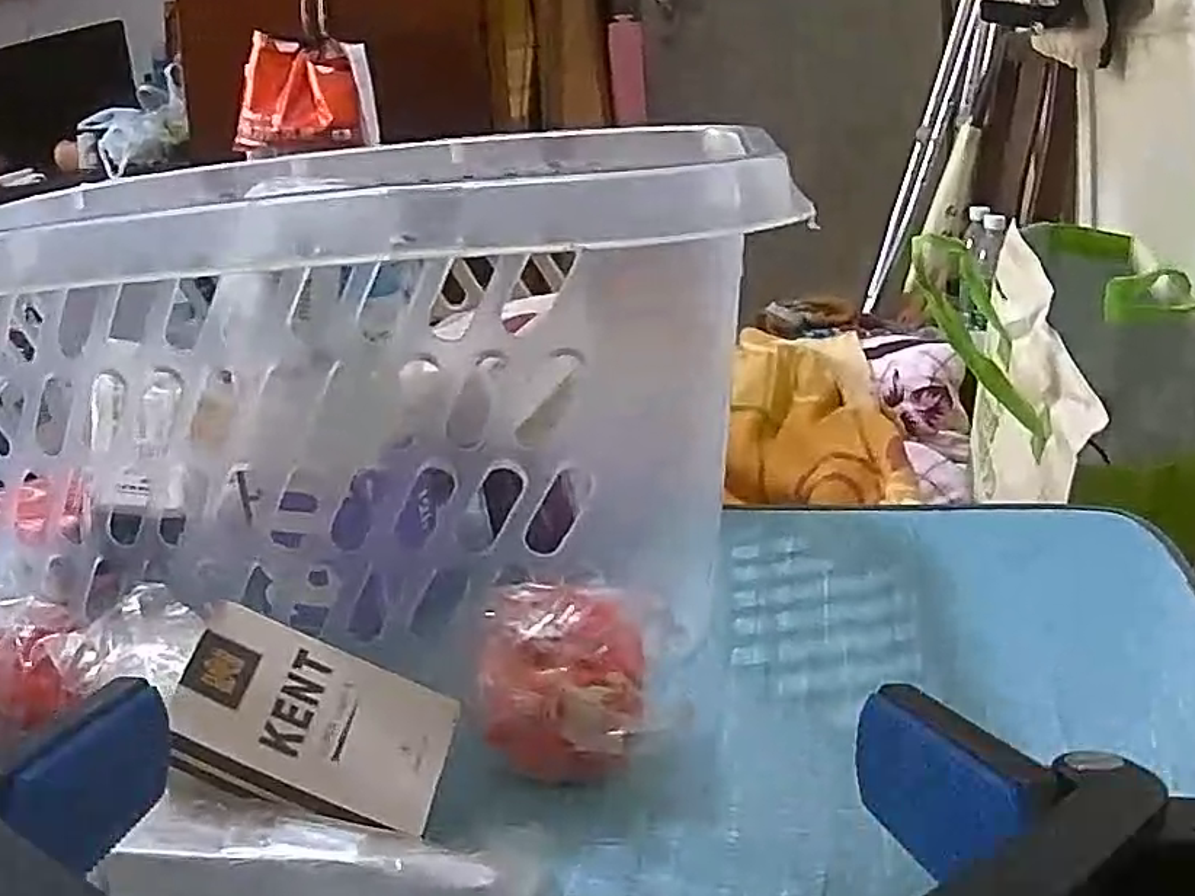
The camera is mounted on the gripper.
**Question:** Is the part of the green bag at (1112, 365) lost if only the left half of the frame is kept?
**Answer:** yes

**Question:** Of two statements, 'the green bag at (1112, 365) is left of the centre' and 'the green bag at (1112, 365) is right of the centre', which is false, the second or the first?
**Answer:** the first

